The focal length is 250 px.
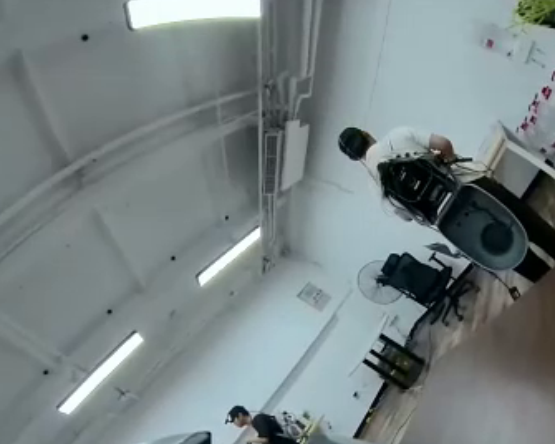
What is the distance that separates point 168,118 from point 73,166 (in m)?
0.97

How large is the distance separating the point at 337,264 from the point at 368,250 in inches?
28.65

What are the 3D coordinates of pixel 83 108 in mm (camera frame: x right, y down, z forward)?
(-1547, -1061, 1829)

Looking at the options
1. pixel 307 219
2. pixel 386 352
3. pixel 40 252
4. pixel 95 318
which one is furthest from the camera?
pixel 307 219

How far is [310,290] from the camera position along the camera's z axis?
171.44 inches

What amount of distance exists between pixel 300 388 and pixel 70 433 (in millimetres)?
3558

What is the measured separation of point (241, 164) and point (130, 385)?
3.57 m

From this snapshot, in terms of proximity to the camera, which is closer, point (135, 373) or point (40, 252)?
point (40, 252)

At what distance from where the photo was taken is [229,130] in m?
2.93

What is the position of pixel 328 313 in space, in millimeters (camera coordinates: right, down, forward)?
(898, 1519, 4019)

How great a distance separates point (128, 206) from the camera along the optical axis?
7.909 ft

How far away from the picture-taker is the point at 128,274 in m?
2.61

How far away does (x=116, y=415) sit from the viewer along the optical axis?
2479mm

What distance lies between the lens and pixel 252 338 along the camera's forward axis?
358.5 centimetres

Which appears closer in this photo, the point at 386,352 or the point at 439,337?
the point at 439,337

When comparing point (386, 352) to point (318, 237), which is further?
point (318, 237)

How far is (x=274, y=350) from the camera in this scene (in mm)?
3463

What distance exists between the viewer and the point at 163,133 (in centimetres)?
253.1

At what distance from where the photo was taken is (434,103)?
2.48 m

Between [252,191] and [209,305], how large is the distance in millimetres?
1921

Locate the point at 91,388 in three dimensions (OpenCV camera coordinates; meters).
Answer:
(-1.995, 1.596, 1.830)

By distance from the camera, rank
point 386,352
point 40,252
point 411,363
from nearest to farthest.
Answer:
point 40,252, point 411,363, point 386,352

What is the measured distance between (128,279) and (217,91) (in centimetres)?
236.6
